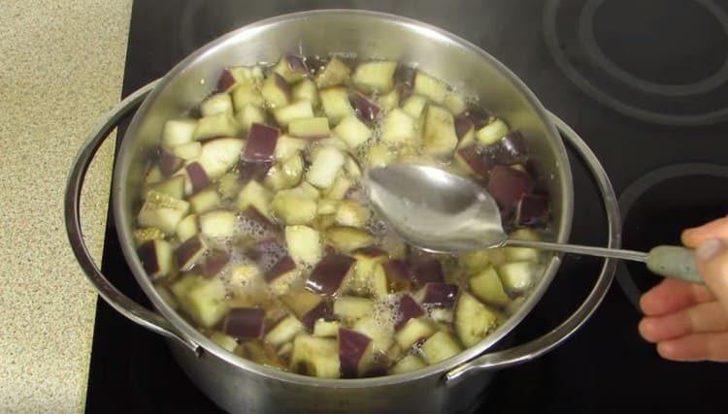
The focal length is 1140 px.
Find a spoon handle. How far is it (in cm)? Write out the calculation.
Location: (653, 258)
Endpoints: (508, 240), (696, 266)
Apparent size = sqrt((696 - 508)**2 + (266 - 240)**2) = 190 px
Actual size ~ 9.8 cm
Distance from the camera = focal length * actual size / apparent size = 1140 * 9.8 / 190 = 58.8 cm
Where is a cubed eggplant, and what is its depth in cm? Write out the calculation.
Location: (473, 320)
Endpoints: (465, 292), (479, 341)
Apparent size = sqrt((479 - 465)**2 + (341 - 292)**2) = 51 px
Actual size ~ 2.9 cm
Distance from the camera = focal length * actual size / apparent size = 1140 * 2.9 / 51 = 64.8 cm
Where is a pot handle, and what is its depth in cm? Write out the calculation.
Location: (78, 234)
Endpoints: (93, 129), (130, 319)
Apparent size = sqrt((130 - 93)**2 + (319 - 129)**2) = 194 px
Actual size ~ 10.4 cm
Distance from the camera = focal length * actual size / apparent size = 1140 * 10.4 / 194 = 61.1 cm
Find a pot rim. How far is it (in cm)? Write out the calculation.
Location: (325, 381)
Endpoints: (115, 218), (570, 203)
Apparent size = sqrt((570 - 115)**2 + (218 - 203)**2) = 455 px
Actual size ~ 24.0 cm
Distance from the camera = focal length * actual size / apparent size = 1140 * 24.0 / 455 = 60.1 cm
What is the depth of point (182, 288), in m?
0.662
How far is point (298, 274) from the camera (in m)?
0.675
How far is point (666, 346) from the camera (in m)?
0.657
